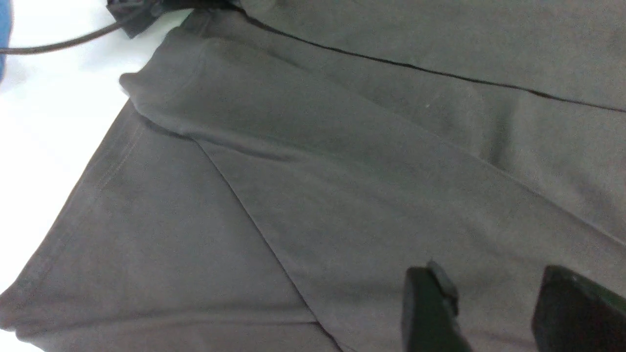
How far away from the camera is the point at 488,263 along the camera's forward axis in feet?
0.98

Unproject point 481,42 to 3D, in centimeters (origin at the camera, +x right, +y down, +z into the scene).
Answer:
(13.3, -11.8, 37.3)

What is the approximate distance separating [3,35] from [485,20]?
0.51m

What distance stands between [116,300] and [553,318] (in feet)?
1.13

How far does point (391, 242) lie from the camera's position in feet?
1.05

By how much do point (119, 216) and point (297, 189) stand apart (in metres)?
0.16

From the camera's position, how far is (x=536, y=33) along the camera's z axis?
0.36m

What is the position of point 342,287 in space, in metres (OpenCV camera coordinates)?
(0.015, 0.074, 0.317)

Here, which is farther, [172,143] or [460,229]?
[172,143]

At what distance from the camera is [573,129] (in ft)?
1.08

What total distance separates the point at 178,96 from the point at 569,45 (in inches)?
13.40

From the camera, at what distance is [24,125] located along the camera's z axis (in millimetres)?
459

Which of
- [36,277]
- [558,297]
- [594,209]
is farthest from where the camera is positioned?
[36,277]

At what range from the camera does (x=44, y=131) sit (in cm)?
44.8

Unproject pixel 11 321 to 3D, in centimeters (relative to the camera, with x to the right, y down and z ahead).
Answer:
(-26.4, 11.7, 37.8)

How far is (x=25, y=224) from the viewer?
1.353ft

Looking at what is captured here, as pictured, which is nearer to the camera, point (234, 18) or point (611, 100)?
point (611, 100)

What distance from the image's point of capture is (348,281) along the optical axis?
1.039 ft

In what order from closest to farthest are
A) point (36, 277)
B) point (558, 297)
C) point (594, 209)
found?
point (558, 297) < point (594, 209) < point (36, 277)

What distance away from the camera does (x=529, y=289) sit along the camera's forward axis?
0.939 ft

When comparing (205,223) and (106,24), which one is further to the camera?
(106,24)

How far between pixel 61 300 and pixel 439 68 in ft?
1.22

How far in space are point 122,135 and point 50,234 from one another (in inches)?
4.30
